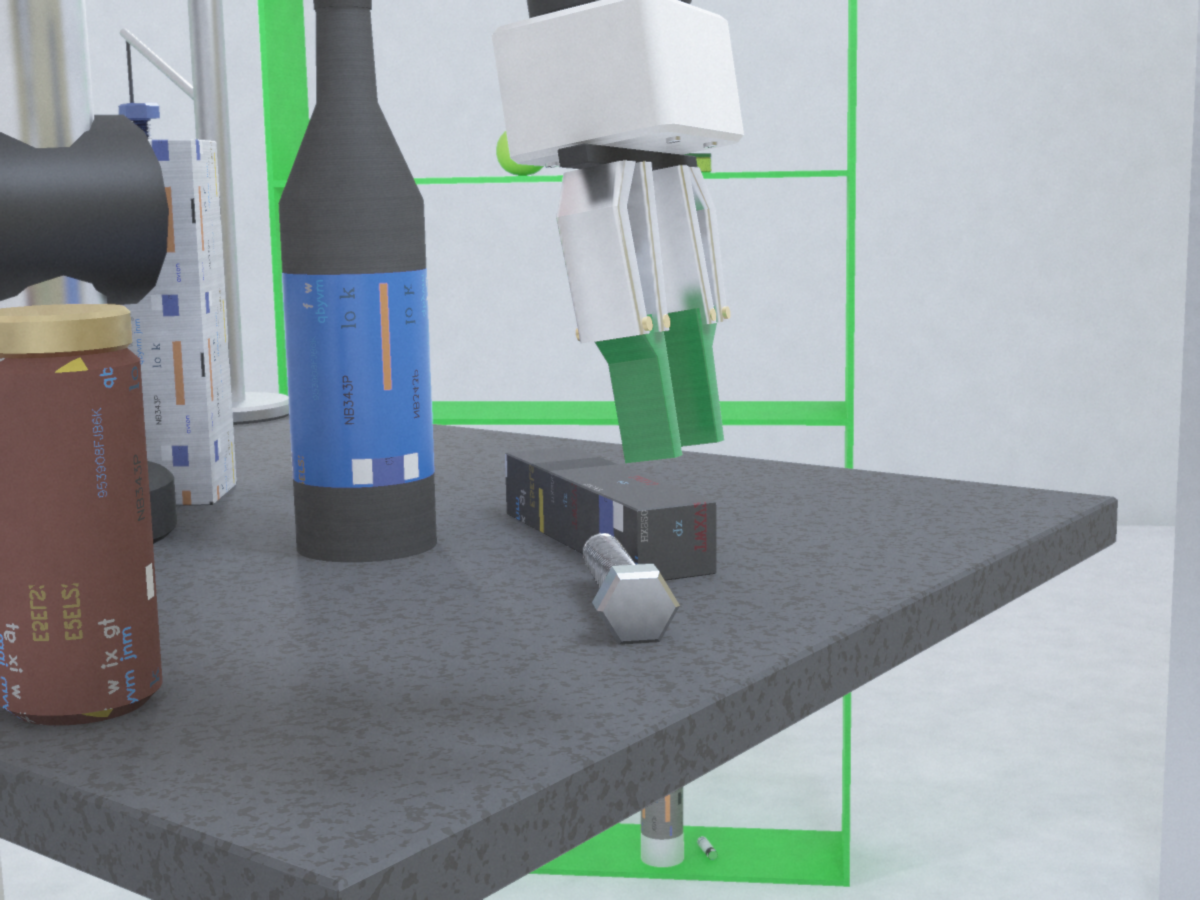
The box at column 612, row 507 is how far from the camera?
79.5 cm
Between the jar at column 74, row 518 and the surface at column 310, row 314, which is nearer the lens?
The jar at column 74, row 518
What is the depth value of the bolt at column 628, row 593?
67.2 cm
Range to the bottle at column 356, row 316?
80.8 cm
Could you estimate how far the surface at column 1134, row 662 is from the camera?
307.7 cm
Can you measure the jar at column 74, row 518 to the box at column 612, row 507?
29.7 cm
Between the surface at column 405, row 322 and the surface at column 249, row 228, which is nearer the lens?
The surface at column 405, row 322
